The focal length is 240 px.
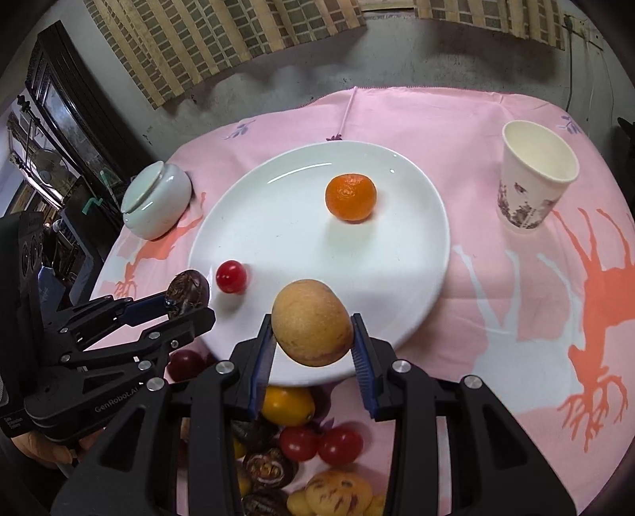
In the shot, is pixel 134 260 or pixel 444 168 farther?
pixel 134 260

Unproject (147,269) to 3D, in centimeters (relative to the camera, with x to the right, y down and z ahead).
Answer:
(-26.4, 1.5, 31.9)

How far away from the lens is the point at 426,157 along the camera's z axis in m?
0.233

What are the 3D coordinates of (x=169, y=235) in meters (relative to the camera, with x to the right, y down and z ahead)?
(-0.233, -0.039, 0.341)

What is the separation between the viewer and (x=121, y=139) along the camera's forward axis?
89.9cm

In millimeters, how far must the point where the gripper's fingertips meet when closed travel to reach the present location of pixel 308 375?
47

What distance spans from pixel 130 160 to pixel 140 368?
1447 mm

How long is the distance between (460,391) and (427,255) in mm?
129

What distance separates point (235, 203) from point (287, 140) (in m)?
0.133

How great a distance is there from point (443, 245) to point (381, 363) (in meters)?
0.116

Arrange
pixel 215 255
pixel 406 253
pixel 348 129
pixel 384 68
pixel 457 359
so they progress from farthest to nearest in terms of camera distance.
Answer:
1. pixel 384 68
2. pixel 348 129
3. pixel 215 255
4. pixel 406 253
5. pixel 457 359

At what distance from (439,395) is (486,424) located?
0.068 ft

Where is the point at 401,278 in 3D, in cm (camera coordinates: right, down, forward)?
(6.8, 1.5, 18.5)

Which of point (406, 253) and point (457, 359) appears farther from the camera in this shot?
point (406, 253)

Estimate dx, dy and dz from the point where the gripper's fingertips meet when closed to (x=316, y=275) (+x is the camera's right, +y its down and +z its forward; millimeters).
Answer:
(0, -23, 87)

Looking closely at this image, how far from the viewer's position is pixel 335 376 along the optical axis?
0.142m

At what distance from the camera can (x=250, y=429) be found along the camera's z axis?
13.6 cm

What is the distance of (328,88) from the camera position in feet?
2.345

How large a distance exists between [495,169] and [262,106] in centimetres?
90.7

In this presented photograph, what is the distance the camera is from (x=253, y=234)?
268mm

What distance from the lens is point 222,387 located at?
66 mm

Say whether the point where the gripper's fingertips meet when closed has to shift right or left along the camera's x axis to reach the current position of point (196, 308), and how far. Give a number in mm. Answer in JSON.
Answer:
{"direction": "left", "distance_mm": 80}

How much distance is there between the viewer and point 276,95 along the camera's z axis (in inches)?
30.52

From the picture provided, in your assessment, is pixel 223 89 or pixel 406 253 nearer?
pixel 406 253

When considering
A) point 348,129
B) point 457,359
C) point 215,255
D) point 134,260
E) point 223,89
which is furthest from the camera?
point 223,89

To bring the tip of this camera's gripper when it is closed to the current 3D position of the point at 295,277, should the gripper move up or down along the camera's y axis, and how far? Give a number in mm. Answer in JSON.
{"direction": "up", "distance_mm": 20}

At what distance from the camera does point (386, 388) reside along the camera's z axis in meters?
0.069
